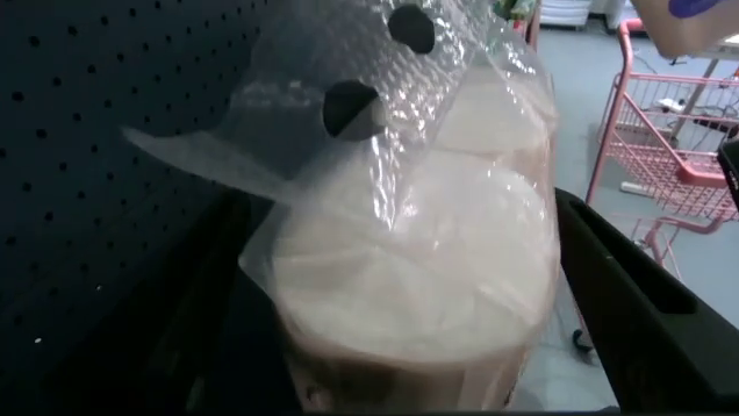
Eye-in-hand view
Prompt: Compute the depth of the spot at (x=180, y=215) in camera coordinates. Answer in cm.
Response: ~36.0 centimeters.

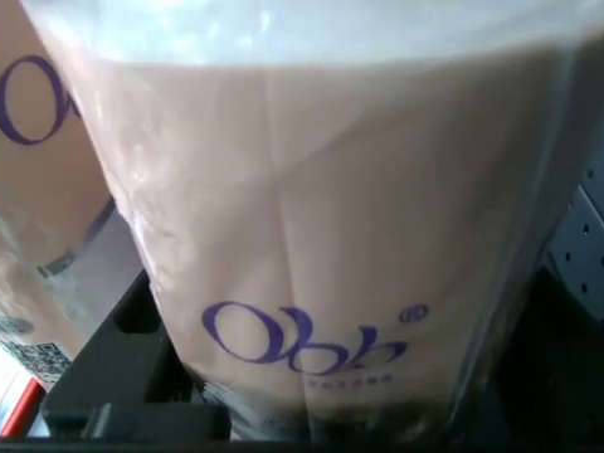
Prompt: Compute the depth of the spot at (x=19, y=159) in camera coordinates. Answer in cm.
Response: ~10.7 centimeters.

